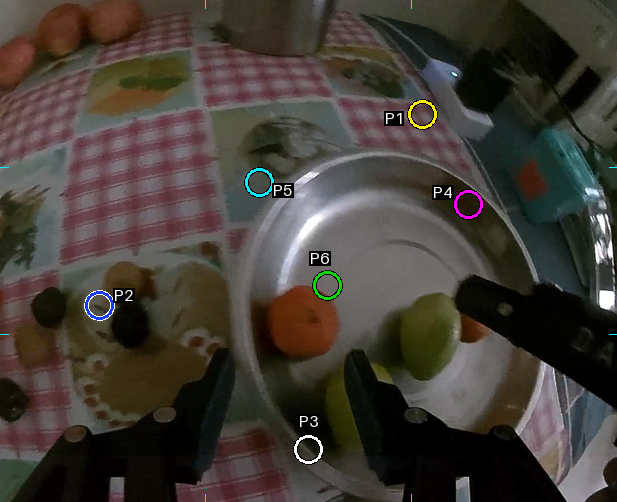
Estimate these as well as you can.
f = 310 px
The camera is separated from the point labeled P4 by 23.3 centimetres.
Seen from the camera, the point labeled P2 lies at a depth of 16.4 centimetres.
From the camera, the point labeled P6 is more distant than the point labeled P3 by 7.1 centimetres.
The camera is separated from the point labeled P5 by 22.4 centimetres.
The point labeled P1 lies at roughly 30.4 centimetres from the camera.
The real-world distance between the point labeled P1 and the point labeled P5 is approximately 20.8 centimetres.
